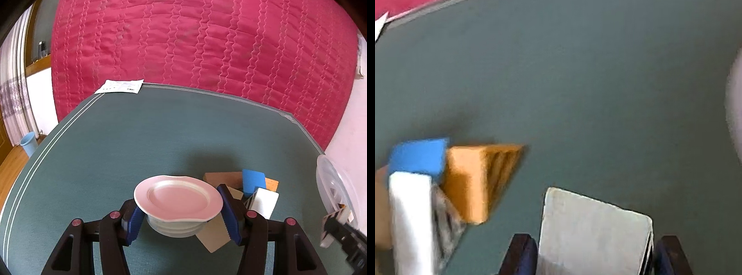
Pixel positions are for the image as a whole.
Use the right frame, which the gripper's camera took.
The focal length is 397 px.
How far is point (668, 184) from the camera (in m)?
0.197
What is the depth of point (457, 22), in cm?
44.3
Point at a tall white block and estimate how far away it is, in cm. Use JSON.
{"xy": [413, 231], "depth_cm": 18.8}
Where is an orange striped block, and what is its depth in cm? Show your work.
Position in the image: (480, 180)
Opposite edges: (443, 176), (505, 186)
Size in the image = √((505 − 443)² + (186 − 176)²) = 63 px
Physical size ≈ 3.6 cm
Depth = focal length × physical size / size in the image = 397 × 3.6 / 63 = 22.7 cm
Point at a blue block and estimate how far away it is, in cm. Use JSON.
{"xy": [419, 154], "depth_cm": 21.2}
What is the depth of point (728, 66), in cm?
25.3
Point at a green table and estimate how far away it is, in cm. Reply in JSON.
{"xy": [624, 68], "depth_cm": 28.1}
